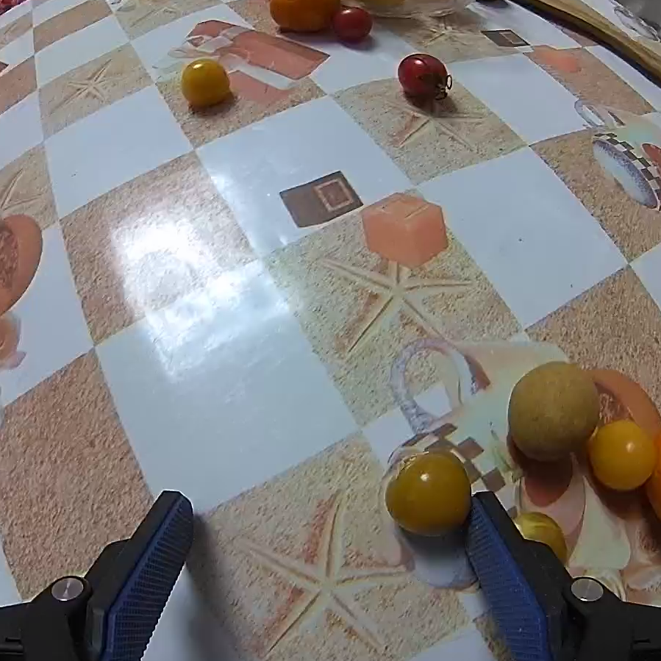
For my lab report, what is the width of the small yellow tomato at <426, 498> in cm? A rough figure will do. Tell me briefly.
The estimated width of the small yellow tomato at <426, 498> is 2 centimeters.
